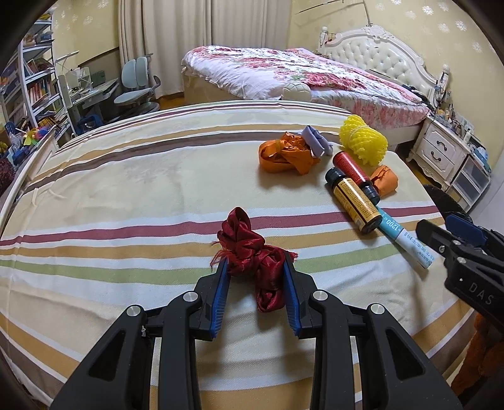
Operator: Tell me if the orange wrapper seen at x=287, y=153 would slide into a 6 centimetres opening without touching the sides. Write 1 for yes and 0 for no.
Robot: 1
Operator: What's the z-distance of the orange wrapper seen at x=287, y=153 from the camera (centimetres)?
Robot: Close to 17.2 centimetres.
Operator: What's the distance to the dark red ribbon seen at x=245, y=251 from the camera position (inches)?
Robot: That's 4.4 inches.
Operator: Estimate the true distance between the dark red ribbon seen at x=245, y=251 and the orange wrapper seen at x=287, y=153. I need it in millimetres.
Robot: Somewhere around 105 millimetres.
